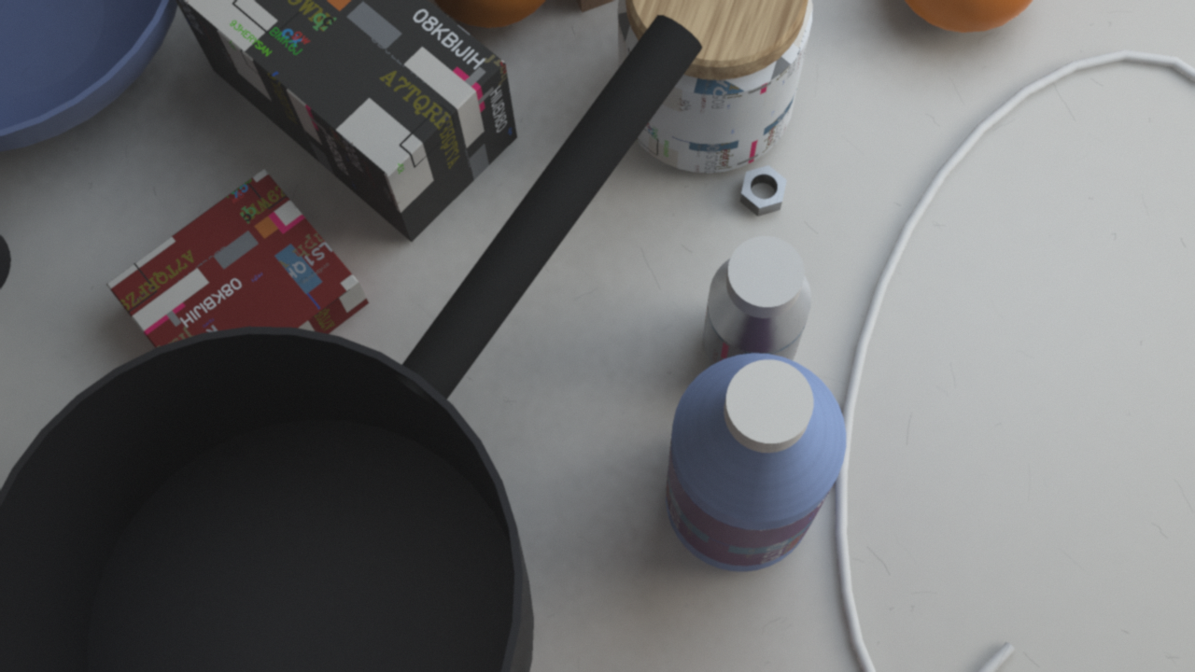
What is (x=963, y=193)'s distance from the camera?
710mm

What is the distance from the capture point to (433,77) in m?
0.652

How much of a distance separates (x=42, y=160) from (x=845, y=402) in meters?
0.396

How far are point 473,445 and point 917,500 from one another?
215mm

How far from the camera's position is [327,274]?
672mm

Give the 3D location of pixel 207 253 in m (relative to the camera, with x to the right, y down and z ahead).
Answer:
(-0.174, -0.037, 0.677)

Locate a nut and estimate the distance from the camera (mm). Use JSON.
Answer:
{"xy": [769, 179], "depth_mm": 708}

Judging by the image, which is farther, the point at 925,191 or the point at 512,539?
the point at 925,191

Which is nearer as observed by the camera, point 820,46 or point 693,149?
point 693,149

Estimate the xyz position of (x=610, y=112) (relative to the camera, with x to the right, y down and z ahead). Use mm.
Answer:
(5, -85, 575)

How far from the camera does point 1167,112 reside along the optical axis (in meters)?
0.721

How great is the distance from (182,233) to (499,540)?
198mm

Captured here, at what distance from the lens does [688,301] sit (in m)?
0.696

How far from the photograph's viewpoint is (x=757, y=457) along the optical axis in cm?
53.5

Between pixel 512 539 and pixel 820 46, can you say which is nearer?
pixel 512 539

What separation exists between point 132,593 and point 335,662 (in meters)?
0.095

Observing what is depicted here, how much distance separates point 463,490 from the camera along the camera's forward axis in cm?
66.6

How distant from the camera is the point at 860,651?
639mm
